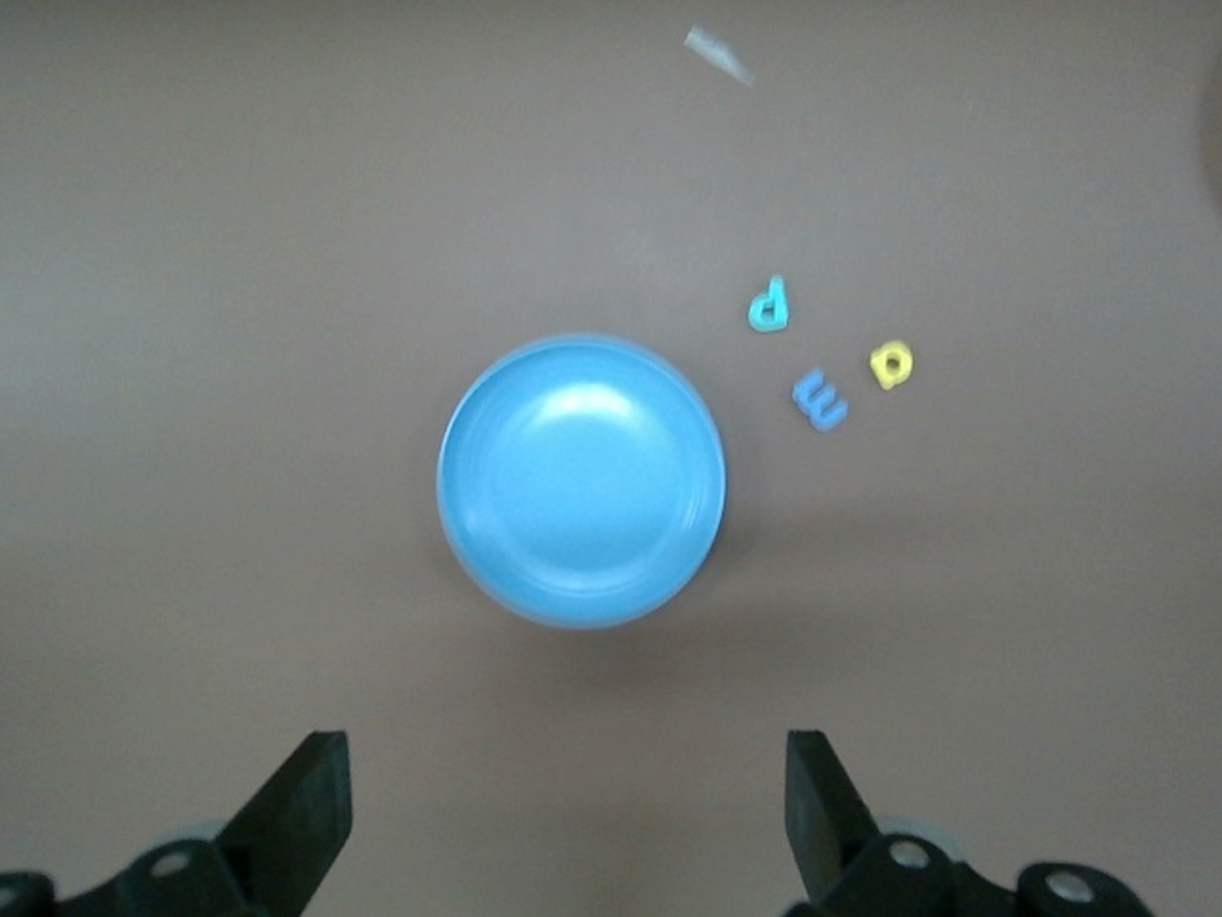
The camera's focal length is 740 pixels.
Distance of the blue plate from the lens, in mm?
The depth is 522 millimetres.

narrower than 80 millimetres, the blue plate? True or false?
false

